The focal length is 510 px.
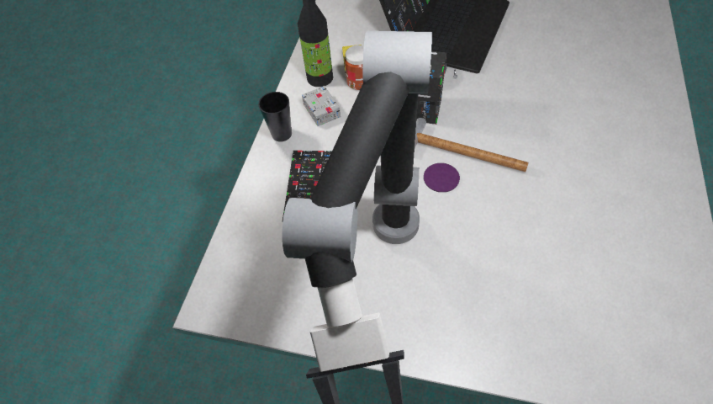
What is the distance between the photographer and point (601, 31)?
1511 mm

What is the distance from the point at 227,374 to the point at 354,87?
1135mm

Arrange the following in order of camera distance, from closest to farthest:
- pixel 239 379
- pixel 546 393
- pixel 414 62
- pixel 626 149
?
pixel 414 62
pixel 546 393
pixel 626 149
pixel 239 379

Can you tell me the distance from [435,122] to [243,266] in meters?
0.610

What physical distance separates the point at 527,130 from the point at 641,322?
0.532 meters

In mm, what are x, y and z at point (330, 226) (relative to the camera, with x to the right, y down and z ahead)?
(-33, 31, 637)

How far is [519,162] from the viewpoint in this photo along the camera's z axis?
121.8cm

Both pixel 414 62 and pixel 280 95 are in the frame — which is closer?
pixel 414 62

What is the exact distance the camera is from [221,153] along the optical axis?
2.444 metres

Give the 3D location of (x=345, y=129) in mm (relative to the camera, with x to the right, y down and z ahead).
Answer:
(-15, -96, 670)

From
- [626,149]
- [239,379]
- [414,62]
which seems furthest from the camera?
[239,379]

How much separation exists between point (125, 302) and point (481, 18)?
168.3cm

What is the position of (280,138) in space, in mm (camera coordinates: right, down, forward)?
(-197, -164, 1316)

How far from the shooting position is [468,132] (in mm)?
1314

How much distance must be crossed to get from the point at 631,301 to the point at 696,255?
0.643 ft

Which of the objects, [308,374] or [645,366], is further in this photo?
[645,366]

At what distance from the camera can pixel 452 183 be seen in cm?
122.0

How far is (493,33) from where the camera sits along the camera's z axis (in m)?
1.514

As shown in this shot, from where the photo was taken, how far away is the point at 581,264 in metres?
1.086

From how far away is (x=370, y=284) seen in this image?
3.558 ft

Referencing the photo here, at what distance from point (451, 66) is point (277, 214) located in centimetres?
66.7

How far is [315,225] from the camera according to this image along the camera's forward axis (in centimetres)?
63.9

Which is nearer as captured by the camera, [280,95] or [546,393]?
[546,393]
